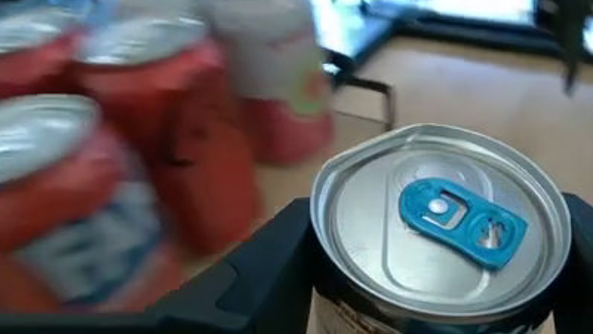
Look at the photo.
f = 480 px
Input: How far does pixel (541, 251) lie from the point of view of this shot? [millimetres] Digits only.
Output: 76
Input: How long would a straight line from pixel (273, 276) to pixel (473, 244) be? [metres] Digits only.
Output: 0.038
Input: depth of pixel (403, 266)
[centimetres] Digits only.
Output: 8.4
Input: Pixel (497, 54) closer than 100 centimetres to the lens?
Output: Yes.
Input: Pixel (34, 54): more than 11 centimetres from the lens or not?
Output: Yes.
